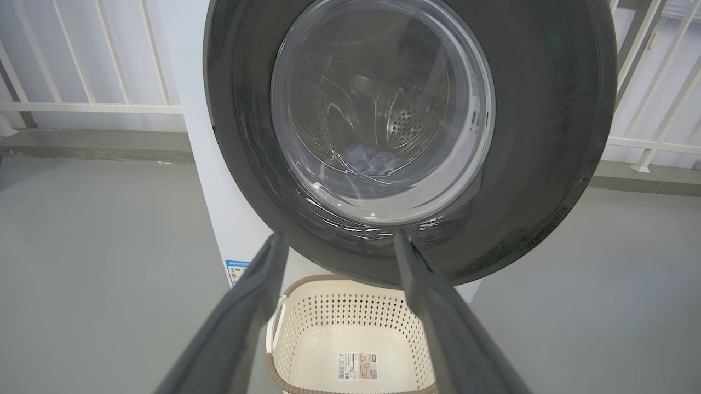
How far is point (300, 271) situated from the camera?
555mm

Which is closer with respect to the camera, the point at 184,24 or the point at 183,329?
the point at 184,24

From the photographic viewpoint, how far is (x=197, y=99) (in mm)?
376

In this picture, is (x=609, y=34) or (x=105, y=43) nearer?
(x=609, y=34)

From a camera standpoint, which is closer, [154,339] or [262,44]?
[262,44]

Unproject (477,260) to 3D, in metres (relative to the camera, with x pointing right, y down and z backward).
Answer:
(0.155, 0.083, -0.315)

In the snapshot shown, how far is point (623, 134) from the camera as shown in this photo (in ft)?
3.812

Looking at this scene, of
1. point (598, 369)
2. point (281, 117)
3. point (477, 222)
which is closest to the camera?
point (477, 222)

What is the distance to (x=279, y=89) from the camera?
1.236 feet

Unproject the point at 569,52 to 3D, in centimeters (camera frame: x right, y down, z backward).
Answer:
(17.4, -11.0, -19.8)

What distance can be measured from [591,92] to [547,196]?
0.326ft

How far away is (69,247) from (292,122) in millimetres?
817

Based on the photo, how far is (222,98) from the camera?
34.7cm

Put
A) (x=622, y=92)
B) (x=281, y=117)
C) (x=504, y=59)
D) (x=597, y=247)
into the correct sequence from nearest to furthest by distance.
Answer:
1. (x=504, y=59)
2. (x=281, y=117)
3. (x=597, y=247)
4. (x=622, y=92)

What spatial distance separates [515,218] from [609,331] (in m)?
0.588

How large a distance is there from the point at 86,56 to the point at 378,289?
1336mm

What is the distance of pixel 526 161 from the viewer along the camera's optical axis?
0.836 ft

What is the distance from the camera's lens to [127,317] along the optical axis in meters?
0.555

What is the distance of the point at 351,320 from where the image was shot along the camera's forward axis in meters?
0.566

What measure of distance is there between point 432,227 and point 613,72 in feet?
0.761

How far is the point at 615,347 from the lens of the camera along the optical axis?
0.536 m

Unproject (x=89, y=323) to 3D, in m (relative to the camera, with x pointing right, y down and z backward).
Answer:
(-0.550, 0.280, -0.538)

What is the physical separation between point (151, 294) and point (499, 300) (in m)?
0.830
